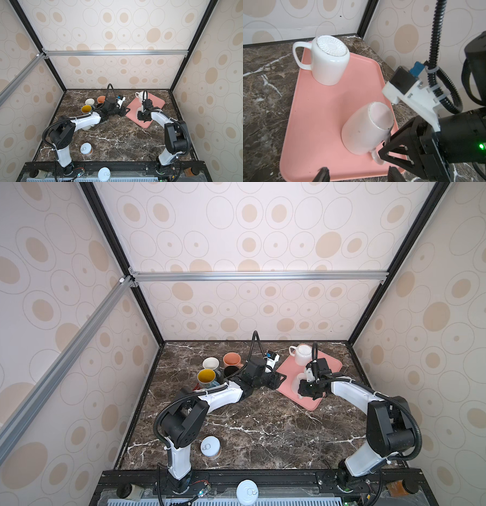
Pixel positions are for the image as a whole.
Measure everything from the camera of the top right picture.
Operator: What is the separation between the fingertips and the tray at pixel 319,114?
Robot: That's about 20.6 centimetres.
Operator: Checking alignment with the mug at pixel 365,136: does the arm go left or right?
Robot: It's right for the mug at pixel 365,136.
